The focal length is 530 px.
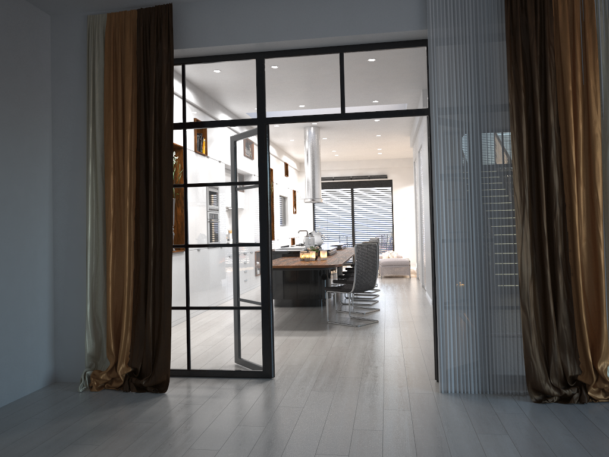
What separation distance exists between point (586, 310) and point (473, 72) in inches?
73.9

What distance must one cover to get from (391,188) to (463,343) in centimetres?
1320

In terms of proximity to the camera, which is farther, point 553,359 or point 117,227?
point 117,227

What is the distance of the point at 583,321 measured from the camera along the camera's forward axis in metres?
3.59

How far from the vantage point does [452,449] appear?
2.87 m

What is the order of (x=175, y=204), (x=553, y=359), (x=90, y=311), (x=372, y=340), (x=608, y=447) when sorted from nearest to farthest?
(x=608, y=447), (x=553, y=359), (x=90, y=311), (x=175, y=204), (x=372, y=340)

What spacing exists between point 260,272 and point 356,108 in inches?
61.1

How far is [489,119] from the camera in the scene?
384 centimetres

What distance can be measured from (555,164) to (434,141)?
0.85 meters

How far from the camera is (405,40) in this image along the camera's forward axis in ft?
13.8

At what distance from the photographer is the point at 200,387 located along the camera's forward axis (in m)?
4.14

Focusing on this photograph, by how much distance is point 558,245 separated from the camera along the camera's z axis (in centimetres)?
368

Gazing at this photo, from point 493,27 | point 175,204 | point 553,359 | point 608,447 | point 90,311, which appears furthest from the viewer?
point 175,204

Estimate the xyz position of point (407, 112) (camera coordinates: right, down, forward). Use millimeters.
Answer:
(817, -811, 4197)

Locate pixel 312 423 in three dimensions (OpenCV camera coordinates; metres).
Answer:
(0.05, 1.31, 3.31)

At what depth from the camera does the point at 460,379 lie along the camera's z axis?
3.83 m

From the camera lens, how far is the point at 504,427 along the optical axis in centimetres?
317

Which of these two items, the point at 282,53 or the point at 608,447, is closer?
the point at 608,447

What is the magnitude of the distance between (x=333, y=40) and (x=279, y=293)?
479cm

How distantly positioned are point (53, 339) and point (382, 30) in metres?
3.65

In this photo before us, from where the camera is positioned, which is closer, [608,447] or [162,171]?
[608,447]

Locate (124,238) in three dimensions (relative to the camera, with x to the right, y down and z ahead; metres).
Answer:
(-1.45, 0.19, 4.22)

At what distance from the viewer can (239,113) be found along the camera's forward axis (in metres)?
4.42
